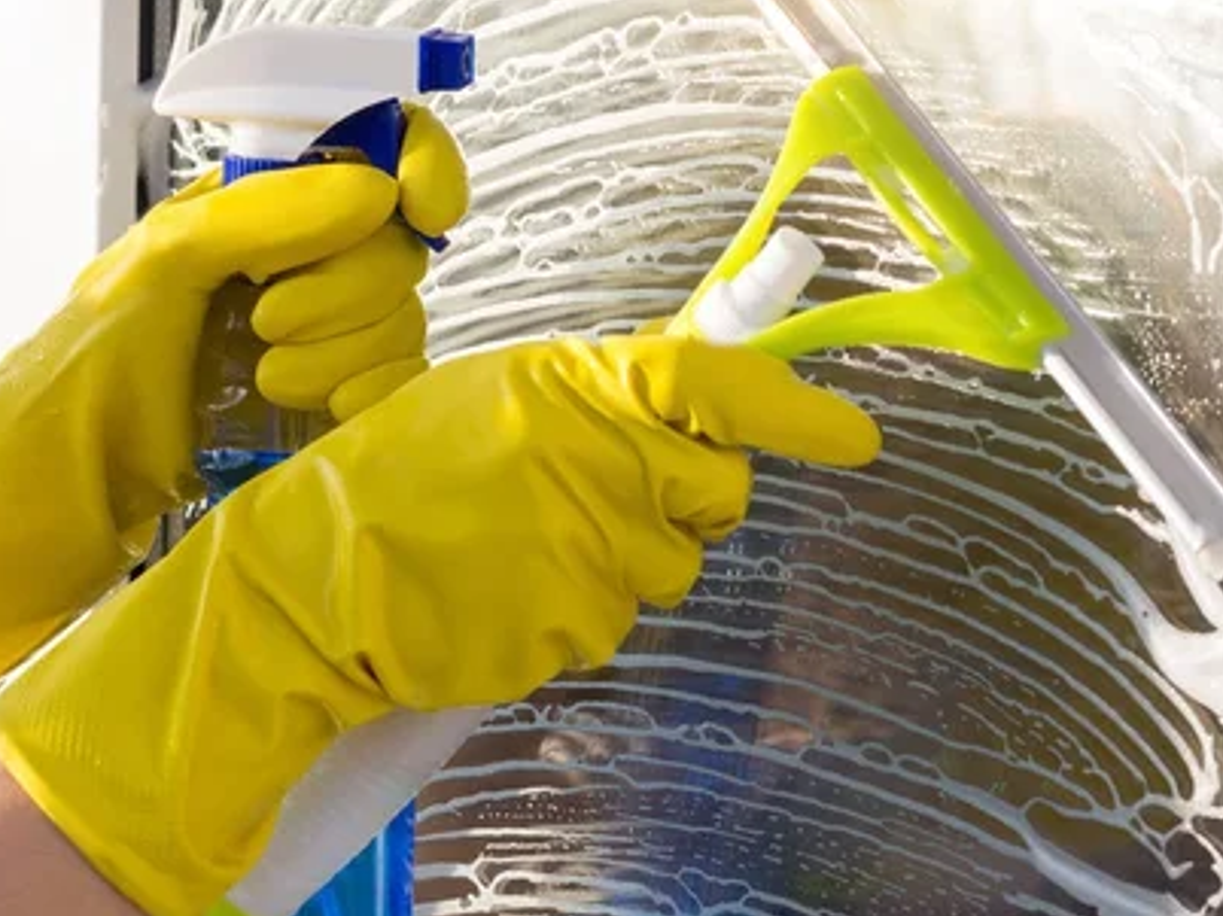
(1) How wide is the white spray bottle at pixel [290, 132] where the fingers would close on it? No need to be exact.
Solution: 10 cm
